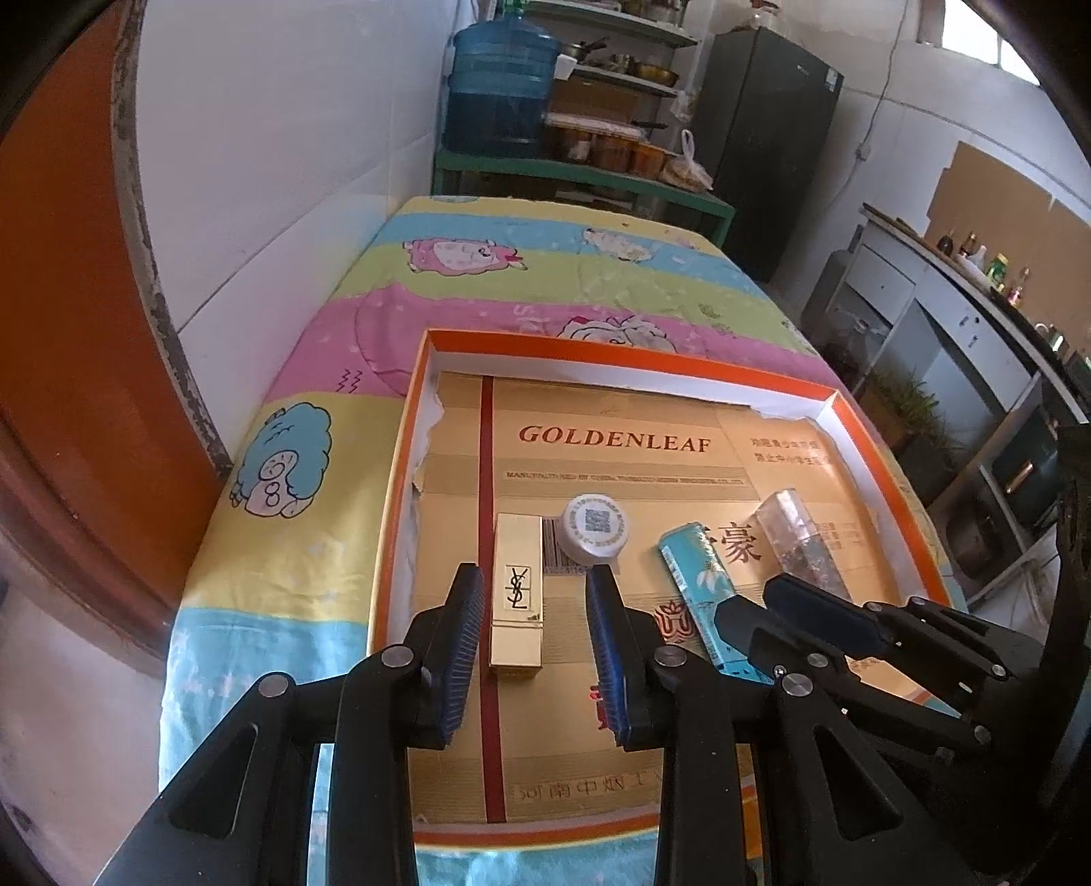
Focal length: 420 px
Input: At what distance from the camera does the orange-rimmed shallow box appear?
Options: 35.1 cm | 16.1 cm
Output: 16.1 cm
Input: Say which is nearer to the lens: the white round cap or the gold YSL lipstick case.
Options: the white round cap | the gold YSL lipstick case
Output: the gold YSL lipstick case
Input: Roughly how far is the blue lighter seen at (703, 587) from the cartoon-print bedcover seen at (476, 273) in the actual scene?
Options: 45.4 cm | 95.1 cm | 31.3 cm | 65.7 cm
Output: 31.3 cm
Input: Compute the norm of the vector from the gold YSL lipstick case seen at (517, 587) to the white round cap seen at (594, 529).
Options: 6.7 cm | 4.3 cm
Output: 4.3 cm
